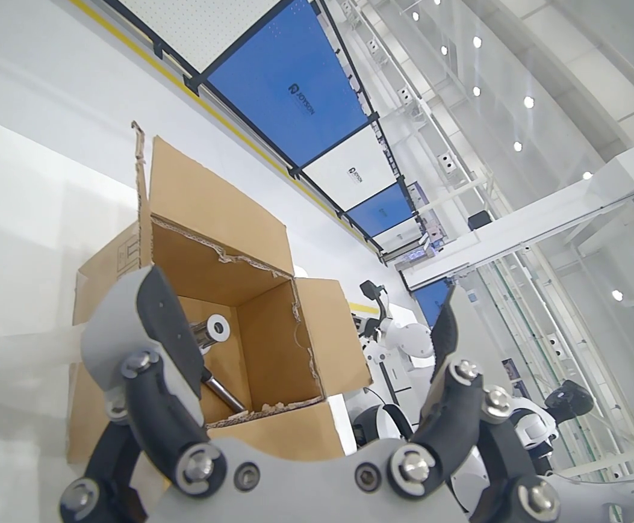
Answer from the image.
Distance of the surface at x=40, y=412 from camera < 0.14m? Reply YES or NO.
NO.
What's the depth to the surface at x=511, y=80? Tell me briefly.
Close to 5.34m.
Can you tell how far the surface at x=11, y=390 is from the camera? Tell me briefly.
0.26m from the camera.
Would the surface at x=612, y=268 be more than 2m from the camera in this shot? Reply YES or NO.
YES.
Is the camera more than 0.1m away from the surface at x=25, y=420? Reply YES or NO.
YES.
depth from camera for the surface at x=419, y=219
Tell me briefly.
About 5.14m.
